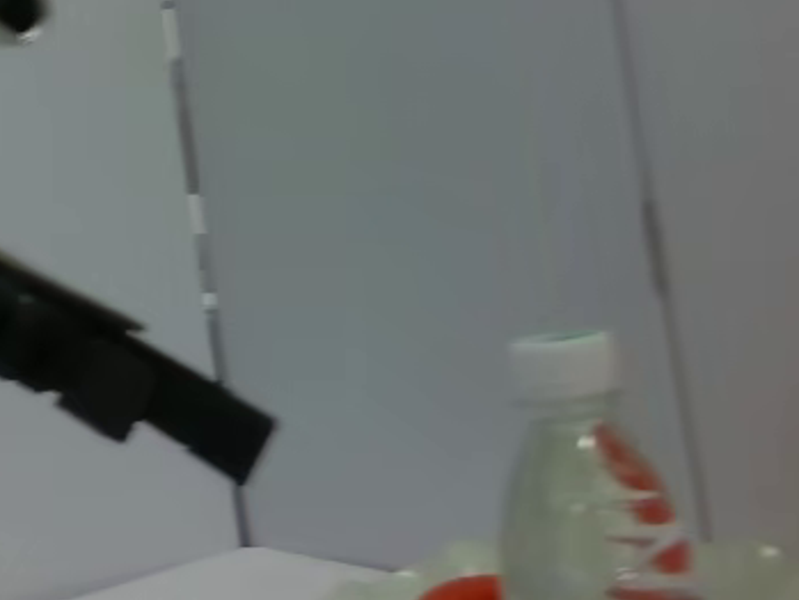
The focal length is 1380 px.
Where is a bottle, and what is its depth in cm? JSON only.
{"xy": [594, 548], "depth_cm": 41.0}
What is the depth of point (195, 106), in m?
1.008
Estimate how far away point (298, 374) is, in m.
0.930
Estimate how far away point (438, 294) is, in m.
0.811
